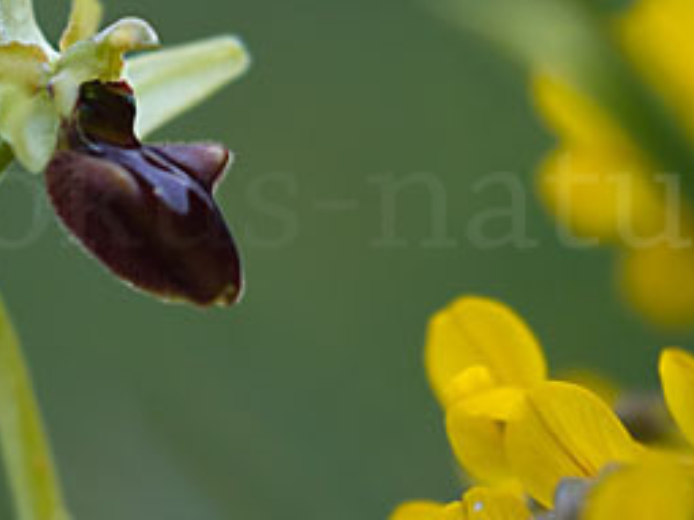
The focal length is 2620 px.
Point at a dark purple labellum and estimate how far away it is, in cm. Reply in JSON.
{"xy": [142, 202], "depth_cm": 14.2}
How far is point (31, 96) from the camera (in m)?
0.144
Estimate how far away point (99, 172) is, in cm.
14.4
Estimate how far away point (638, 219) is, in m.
0.169
